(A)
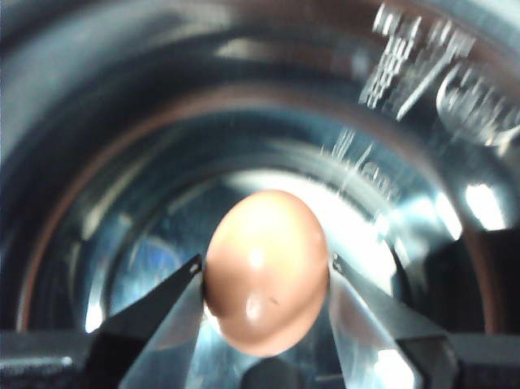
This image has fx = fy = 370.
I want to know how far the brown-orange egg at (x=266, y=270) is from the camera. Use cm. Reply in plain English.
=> Measured from the camera, the brown-orange egg at (x=266, y=270) is 11.1 cm away.
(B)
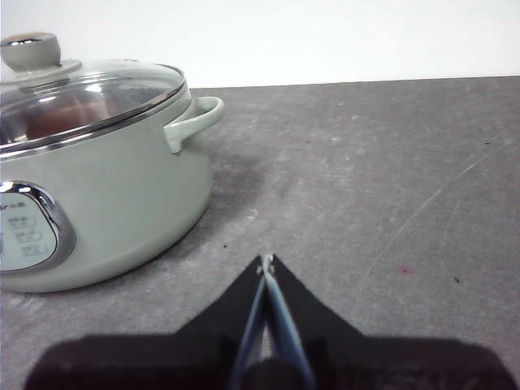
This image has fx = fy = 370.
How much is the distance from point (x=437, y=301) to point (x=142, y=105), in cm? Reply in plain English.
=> From point (x=437, y=301) to point (x=142, y=105) it is 26.4 cm.
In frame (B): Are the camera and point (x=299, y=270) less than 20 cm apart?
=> No.
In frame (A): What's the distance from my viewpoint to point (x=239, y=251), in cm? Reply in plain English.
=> By my estimate, point (x=239, y=251) is 11.5 cm from the camera.
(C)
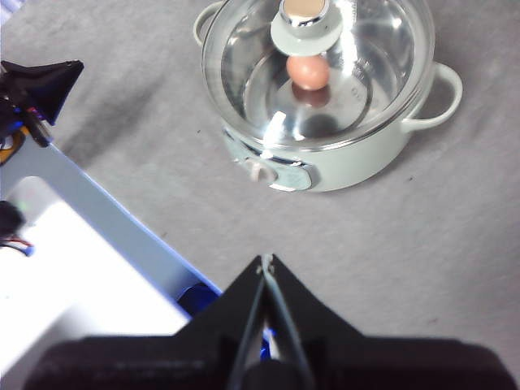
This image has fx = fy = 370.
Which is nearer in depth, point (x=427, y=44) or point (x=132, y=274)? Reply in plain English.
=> Measured from the camera, the closer of point (x=427, y=44) and point (x=132, y=274) is point (x=427, y=44).
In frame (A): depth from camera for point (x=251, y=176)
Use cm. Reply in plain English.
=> The estimated depth of point (x=251, y=176) from the camera is 20.4 cm.
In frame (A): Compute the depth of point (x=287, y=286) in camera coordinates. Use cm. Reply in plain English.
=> Seen from the camera, point (x=287, y=286) lies at a depth of 11.1 cm.
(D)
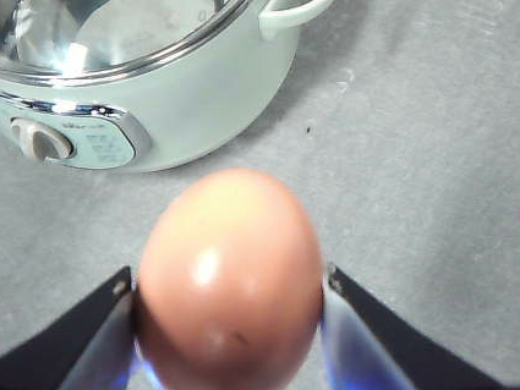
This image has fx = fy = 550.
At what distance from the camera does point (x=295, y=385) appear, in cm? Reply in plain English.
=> The distance from the camera to point (x=295, y=385) is 35.7 cm.
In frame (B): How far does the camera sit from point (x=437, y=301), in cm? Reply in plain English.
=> The camera's distance to point (x=437, y=301) comes out to 26.7 cm.
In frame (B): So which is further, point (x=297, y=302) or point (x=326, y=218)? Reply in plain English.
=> Comparing point (x=326, y=218) and point (x=297, y=302), the more distant object is point (x=326, y=218).
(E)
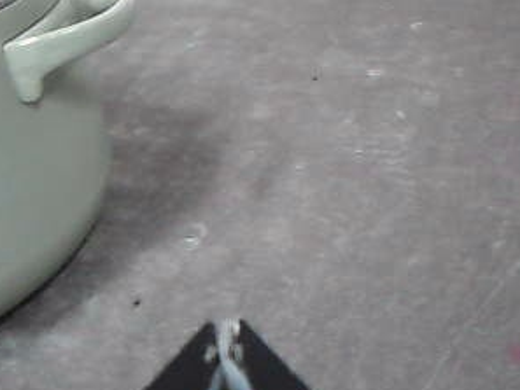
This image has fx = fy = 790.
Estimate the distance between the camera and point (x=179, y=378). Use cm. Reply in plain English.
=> The estimated depth of point (x=179, y=378) from the camera is 10.7 cm.
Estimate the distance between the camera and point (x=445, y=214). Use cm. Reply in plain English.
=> Point (x=445, y=214) is at a depth of 38.3 cm.
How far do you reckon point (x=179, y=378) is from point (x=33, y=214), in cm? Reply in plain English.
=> Between point (x=179, y=378) and point (x=33, y=214), the distance is 22.6 cm.
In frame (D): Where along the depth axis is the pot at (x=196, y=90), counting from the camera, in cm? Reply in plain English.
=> The distance between the lens and the pot at (x=196, y=90) is 32.4 cm.
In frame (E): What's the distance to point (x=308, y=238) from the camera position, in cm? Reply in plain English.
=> From the lens, point (x=308, y=238) is about 37.6 cm away.
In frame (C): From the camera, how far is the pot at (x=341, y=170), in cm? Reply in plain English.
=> Measured from the camera, the pot at (x=341, y=170) is 39.1 cm away.
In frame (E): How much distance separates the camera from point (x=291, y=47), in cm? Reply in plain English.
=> Point (x=291, y=47) lies at roughly 57.9 cm from the camera.
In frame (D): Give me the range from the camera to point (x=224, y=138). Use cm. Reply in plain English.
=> Point (x=224, y=138) sits 38.5 cm from the camera.
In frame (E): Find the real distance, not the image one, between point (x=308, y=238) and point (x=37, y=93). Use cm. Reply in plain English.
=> The straight-line distance between point (x=308, y=238) and point (x=37, y=93) is 14.5 cm.
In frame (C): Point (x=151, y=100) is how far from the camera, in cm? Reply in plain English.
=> The z-distance from the camera to point (x=151, y=100) is 57.3 cm.
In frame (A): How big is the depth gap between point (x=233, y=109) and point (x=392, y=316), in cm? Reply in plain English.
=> With point (x=392, y=316) set to zero depth, point (x=233, y=109) sits at 8.4 cm.
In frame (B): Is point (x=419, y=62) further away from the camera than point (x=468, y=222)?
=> Yes.
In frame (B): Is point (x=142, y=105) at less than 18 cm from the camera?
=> No.
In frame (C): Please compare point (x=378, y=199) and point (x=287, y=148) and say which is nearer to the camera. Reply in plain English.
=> Of point (x=287, y=148) and point (x=378, y=199), the one nearer the lens is point (x=287, y=148).
